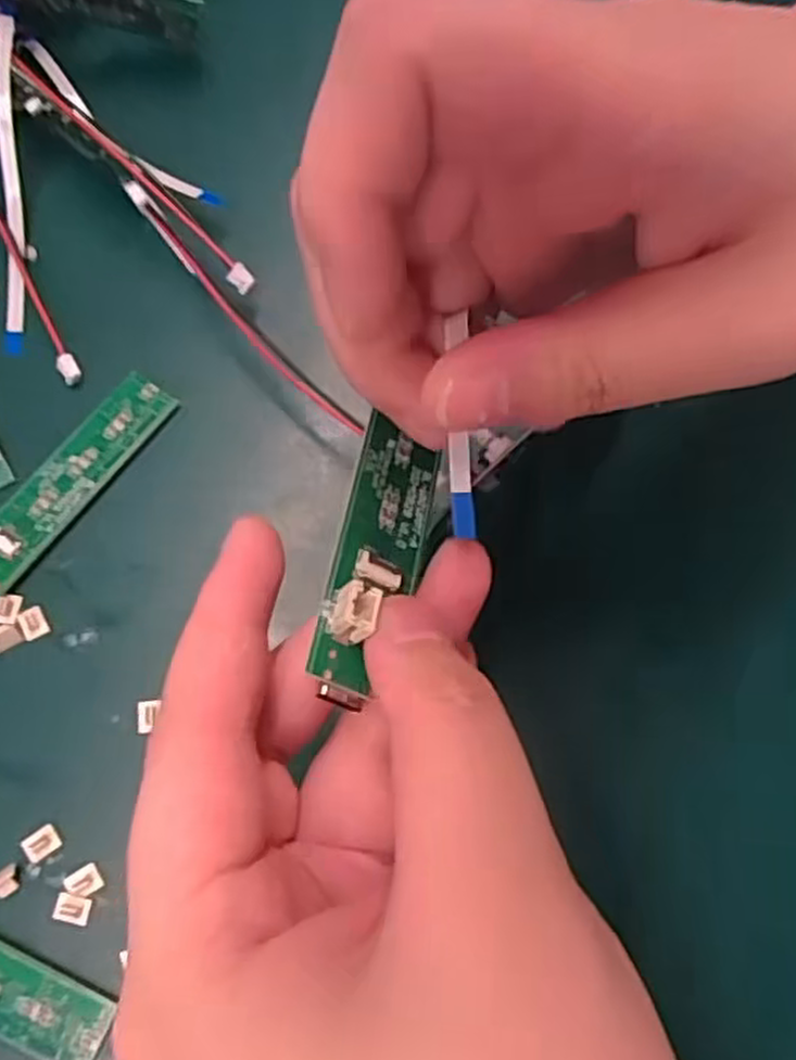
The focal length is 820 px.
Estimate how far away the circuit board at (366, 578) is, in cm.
14.9
